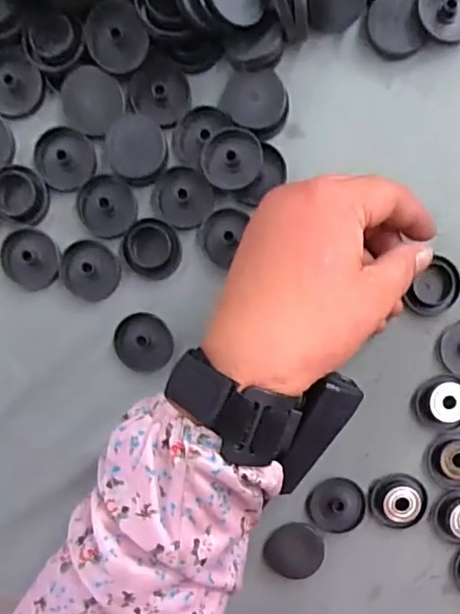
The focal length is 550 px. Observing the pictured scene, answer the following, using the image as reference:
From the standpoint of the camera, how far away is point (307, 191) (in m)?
0.268

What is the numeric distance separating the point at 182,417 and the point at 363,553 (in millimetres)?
150

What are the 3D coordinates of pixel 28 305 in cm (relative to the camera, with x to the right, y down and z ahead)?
(-11.1, 0.6, 34.5)

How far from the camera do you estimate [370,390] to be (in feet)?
1.051

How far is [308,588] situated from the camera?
0.302 meters

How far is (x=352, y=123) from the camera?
1.138 ft

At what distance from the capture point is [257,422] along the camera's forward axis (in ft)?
0.788

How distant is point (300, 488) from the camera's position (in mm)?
313

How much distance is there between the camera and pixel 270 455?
0.819 feet

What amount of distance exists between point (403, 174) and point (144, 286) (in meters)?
0.162

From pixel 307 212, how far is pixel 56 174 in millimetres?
165

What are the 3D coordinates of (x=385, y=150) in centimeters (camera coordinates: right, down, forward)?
(9.1, -8.2, 34.1)

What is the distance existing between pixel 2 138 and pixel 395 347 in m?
0.251

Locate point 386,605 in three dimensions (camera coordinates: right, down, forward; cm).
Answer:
(9.5, 18.0, 29.4)

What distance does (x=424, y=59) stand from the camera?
34.5 cm

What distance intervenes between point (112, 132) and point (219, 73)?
7.0 cm

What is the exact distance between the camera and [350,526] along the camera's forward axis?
30.1 cm
